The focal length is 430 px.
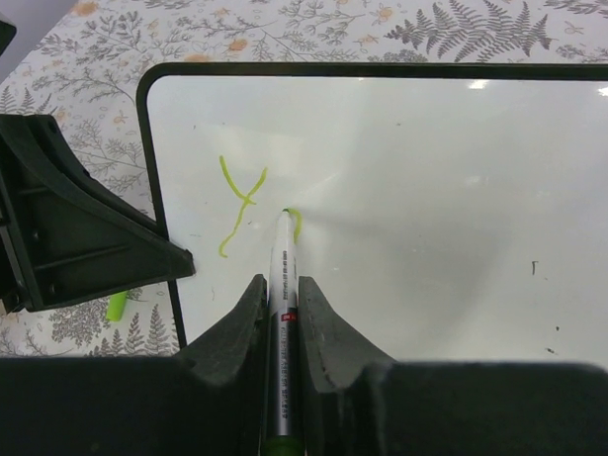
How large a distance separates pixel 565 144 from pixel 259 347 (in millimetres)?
176

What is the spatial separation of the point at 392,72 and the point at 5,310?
223 mm

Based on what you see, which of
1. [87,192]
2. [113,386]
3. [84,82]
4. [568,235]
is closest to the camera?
[113,386]

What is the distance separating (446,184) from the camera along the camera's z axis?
8.29 inches

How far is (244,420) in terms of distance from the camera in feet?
0.217

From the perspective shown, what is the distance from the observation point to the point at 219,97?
19.2cm

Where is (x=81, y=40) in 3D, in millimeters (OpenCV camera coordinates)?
(-286, -241, 537)

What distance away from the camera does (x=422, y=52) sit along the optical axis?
0.438 m

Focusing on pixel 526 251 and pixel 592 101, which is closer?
pixel 592 101

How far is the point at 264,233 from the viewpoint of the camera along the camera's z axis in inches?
8.86

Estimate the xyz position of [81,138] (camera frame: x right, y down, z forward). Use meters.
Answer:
(-0.242, -0.097, 0.454)

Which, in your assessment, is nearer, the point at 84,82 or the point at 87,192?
the point at 87,192

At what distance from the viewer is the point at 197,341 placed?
8.9cm

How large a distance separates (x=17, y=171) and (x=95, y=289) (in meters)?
0.073

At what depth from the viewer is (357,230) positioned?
0.227m

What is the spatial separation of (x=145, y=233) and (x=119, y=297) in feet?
0.498

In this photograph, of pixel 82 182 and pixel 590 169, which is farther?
pixel 82 182

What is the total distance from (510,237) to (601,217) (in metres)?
0.040

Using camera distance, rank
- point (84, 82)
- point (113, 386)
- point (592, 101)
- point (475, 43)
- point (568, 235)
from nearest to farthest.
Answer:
1. point (113, 386)
2. point (592, 101)
3. point (568, 235)
4. point (475, 43)
5. point (84, 82)

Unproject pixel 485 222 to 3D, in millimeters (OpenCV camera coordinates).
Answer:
(90, -3, 215)

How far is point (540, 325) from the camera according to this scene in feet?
0.748

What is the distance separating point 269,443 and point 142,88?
0.172 m

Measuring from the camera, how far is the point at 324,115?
0.656ft
